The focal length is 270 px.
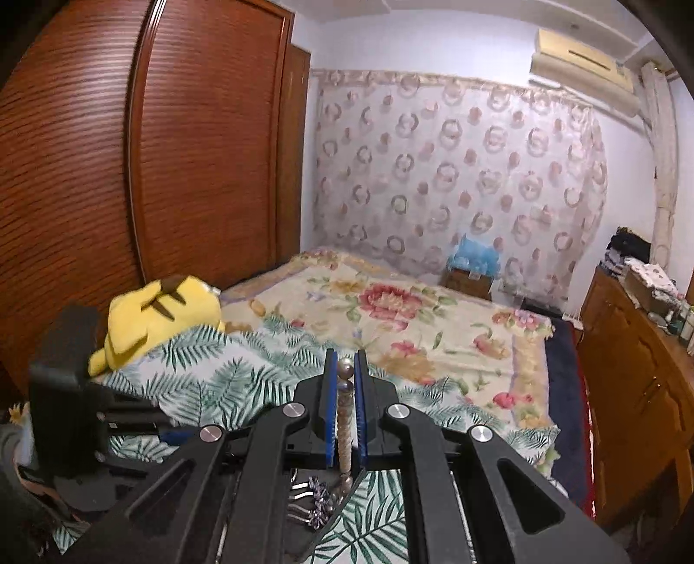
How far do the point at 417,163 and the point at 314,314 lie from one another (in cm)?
139.6

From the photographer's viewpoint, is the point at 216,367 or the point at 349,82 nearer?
the point at 216,367

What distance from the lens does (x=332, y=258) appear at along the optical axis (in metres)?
1.425

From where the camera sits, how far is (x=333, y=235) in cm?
230.8

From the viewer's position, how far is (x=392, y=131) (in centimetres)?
170.7

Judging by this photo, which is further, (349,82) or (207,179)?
(349,82)

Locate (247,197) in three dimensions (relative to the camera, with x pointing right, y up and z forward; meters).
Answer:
(-0.446, 0.434, 1.100)

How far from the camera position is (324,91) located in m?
1.764

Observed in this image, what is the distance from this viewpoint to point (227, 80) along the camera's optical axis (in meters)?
0.740

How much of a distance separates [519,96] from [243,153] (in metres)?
1.805

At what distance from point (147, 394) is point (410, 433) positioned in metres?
0.415

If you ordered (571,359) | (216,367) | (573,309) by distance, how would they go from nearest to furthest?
(216,367), (571,359), (573,309)

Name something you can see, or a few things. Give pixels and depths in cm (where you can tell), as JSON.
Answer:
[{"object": "pearl necklace", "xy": [346, 369]}, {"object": "wardrobe", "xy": [130, 174], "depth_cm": 58.2}]

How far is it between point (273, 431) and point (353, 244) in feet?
7.286

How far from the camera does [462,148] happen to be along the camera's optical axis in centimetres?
153.9

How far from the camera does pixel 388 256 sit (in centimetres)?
213.3

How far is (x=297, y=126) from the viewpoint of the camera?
5.964ft

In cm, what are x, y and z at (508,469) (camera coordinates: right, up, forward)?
(4.4, -4.7, 5.0)
